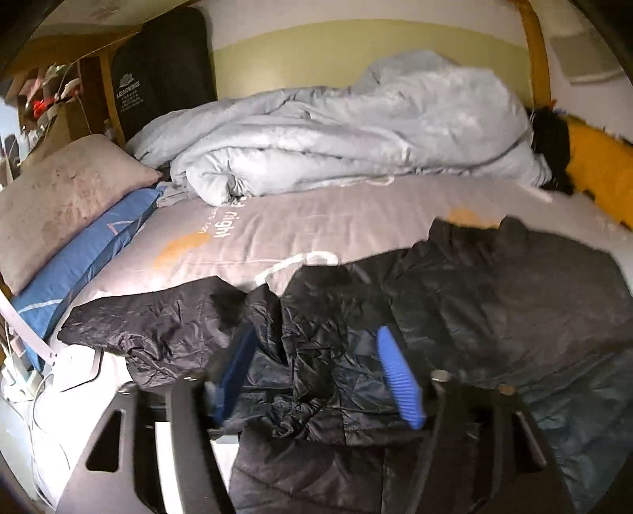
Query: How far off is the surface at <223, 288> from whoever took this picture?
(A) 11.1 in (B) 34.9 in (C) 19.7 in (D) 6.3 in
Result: (A)
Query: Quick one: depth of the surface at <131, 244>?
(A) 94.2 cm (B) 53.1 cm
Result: (B)
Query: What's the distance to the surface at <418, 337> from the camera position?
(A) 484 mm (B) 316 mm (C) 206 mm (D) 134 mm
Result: (C)
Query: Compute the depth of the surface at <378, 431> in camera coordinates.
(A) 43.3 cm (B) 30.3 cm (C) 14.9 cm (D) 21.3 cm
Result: (C)
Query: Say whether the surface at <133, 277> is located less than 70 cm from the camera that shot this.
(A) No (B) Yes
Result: (B)
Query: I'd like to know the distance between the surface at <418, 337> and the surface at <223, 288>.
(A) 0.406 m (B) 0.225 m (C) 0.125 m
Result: (B)
